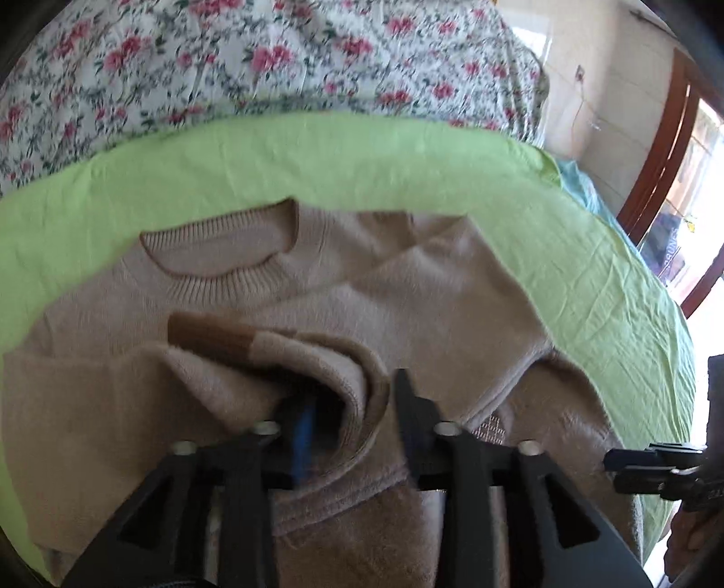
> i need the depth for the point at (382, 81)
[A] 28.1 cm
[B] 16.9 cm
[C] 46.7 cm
A
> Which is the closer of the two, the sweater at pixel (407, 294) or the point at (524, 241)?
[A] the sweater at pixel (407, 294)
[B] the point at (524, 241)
A
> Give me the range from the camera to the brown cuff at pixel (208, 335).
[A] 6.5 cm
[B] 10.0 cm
B
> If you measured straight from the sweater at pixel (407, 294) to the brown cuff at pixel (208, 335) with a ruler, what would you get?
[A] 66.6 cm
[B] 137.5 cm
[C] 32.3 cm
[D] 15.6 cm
D
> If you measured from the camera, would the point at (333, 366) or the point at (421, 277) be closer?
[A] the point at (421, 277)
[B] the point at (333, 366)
B
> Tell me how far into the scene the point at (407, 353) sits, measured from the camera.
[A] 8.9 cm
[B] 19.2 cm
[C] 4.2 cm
B
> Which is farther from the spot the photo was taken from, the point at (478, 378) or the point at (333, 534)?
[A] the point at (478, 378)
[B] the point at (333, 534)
A
